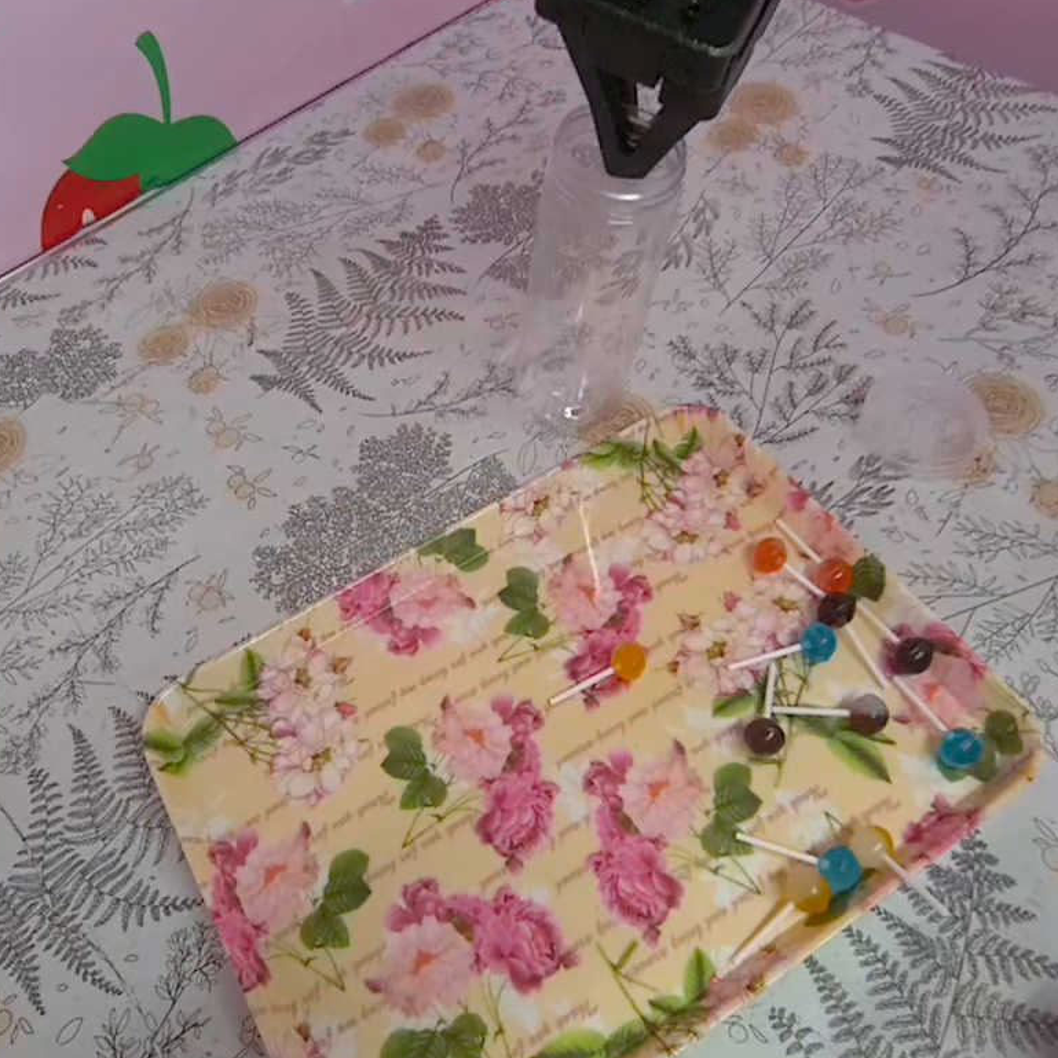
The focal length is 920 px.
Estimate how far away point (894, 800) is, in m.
0.342
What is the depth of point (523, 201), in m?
0.547
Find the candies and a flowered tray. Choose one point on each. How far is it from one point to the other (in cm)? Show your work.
Candies: pixel (819, 643), depth ≈ 36.6 cm
Flowered tray: pixel (279, 750), depth ≈ 37.1 cm
Difference in the image plane ≈ 21.9 cm
Depth difference = 37.1 − 36.6 = 0.5 cm
Total distance = √(difference in the image plane² + depth difference²) = √(21.9² + 0.5²) = 21.9 cm
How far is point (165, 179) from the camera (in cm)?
62.3
